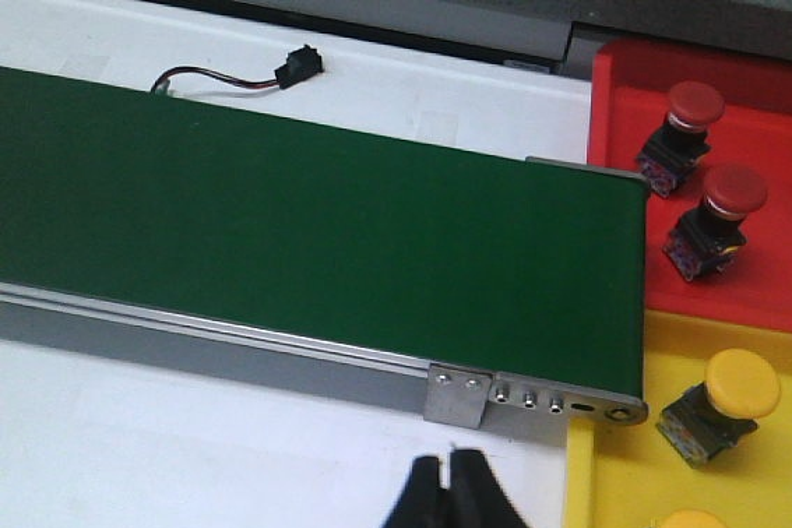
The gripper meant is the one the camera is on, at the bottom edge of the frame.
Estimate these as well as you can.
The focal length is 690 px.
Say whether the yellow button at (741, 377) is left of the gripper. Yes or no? no
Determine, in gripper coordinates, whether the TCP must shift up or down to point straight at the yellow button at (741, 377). In gripper coordinates, pointing straight at the yellow button at (741, 377) requires the gripper to move down.
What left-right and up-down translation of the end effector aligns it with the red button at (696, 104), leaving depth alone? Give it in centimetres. Approximately 15.9 cm to the right and 4.4 cm up.
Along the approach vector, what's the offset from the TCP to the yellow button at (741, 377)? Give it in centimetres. Still 22.0 cm.
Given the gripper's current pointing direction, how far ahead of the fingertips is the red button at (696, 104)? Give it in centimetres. Approx. 37.6 cm.
